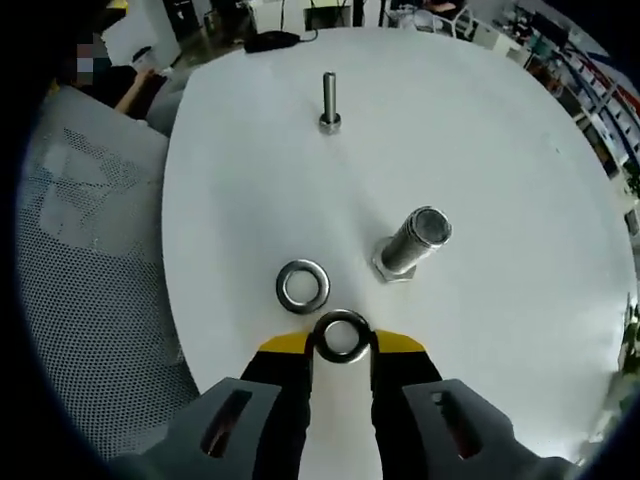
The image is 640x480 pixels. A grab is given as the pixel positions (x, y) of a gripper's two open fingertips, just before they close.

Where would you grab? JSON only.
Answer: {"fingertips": [[300, 101], [360, 105]]}

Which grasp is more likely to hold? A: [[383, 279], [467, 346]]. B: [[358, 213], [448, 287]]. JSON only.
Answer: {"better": "B", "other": "slips"}

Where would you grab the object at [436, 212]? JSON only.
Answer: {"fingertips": [[391, 200], [423, 300]]}

